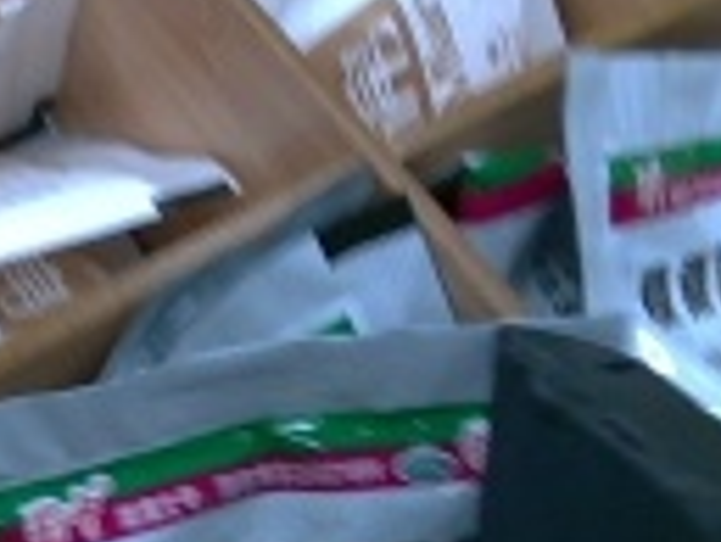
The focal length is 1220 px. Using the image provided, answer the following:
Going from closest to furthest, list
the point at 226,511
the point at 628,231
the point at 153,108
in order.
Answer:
the point at 226,511
the point at 628,231
the point at 153,108

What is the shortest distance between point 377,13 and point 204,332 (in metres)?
0.064

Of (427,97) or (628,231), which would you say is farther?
(427,97)

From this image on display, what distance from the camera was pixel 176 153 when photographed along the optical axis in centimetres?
16.1

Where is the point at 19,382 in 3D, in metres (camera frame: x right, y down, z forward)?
(-0.031, 0.010, 0.109)

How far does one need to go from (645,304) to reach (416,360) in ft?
0.139

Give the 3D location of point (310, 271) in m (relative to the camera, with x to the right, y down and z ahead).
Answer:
(-0.005, 0.000, 0.120)

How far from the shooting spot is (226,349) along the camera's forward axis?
11.7cm

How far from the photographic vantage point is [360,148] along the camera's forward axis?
0.127m

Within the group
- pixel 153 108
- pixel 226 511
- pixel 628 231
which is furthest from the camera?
pixel 153 108

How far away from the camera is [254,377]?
0.354 ft

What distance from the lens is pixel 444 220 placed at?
4.83 inches

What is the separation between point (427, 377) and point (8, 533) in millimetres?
38

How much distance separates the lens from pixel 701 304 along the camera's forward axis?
14.5 centimetres

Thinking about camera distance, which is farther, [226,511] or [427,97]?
[427,97]

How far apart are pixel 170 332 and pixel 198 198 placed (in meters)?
0.035

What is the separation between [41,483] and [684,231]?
77mm

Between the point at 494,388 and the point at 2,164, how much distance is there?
104 millimetres

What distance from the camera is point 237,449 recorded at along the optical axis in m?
0.109

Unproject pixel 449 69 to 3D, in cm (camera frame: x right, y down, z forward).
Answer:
(1.1, -2.7, 17.2)

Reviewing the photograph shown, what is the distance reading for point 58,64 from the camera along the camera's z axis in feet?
0.584

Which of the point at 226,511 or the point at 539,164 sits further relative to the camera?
the point at 539,164

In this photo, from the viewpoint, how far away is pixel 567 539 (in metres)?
0.085
